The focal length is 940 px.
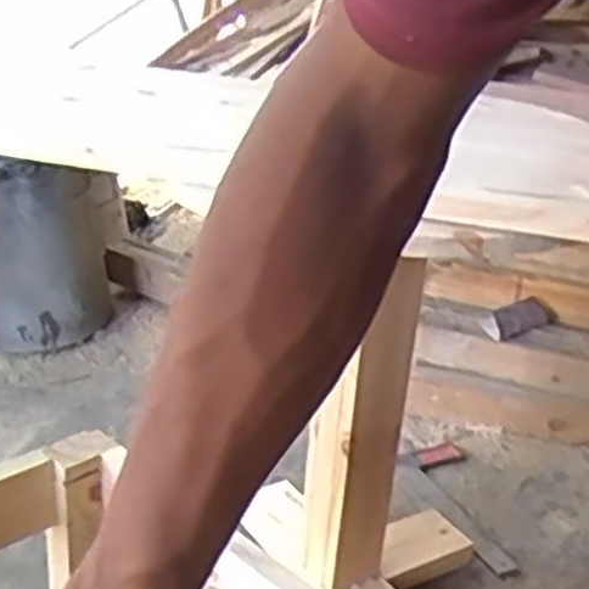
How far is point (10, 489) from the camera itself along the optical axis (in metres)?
0.707

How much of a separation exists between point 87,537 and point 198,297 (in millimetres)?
447

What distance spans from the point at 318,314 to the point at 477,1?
127 millimetres

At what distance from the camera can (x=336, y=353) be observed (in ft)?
1.276

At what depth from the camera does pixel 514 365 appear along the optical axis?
1.618 metres

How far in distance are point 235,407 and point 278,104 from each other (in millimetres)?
118

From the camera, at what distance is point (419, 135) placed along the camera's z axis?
362 millimetres

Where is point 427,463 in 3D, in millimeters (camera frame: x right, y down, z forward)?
(219, 279, 1532)

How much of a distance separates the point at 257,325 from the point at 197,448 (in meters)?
0.055

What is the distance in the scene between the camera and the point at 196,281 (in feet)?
1.240

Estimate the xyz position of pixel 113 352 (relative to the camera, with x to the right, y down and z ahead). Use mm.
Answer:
(-355, 115, 1833)

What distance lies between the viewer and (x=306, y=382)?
382 mm

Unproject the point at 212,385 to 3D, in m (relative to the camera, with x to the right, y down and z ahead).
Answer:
(-0.033, 0.036, 0.370)

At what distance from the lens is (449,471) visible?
1.512 m

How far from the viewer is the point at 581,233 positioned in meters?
0.737

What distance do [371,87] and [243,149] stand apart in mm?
61

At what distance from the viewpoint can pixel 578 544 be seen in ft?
4.436
